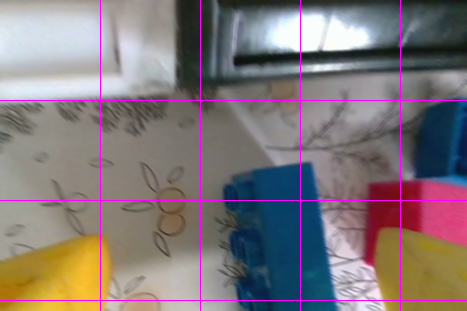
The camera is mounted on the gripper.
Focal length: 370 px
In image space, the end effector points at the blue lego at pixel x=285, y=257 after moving down.
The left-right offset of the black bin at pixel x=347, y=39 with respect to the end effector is 3.4 centimeters to the right.
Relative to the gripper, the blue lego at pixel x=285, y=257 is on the right.
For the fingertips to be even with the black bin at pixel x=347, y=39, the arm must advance 4.8 centimeters.
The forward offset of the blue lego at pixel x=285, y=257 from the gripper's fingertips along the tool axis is 0.7 centimeters.
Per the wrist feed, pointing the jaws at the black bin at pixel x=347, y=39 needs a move up.
